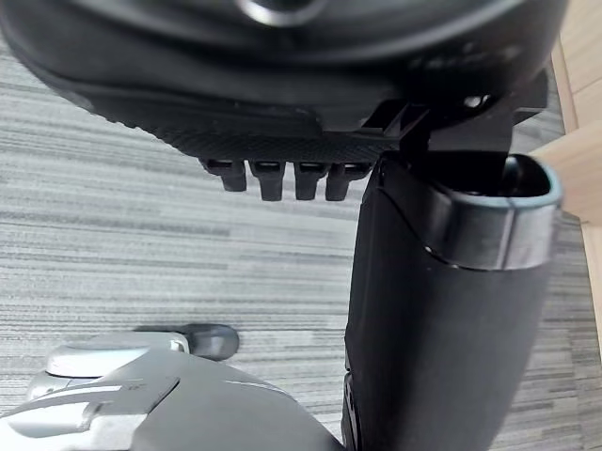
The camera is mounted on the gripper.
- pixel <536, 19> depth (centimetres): 3.2
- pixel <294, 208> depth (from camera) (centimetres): 62.9
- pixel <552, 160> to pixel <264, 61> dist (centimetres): 83.5
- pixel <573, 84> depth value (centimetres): 93.1
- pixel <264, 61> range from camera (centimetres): 3.6
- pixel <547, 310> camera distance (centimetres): 79.1
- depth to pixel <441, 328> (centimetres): 4.4
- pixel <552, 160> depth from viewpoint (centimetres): 64.1
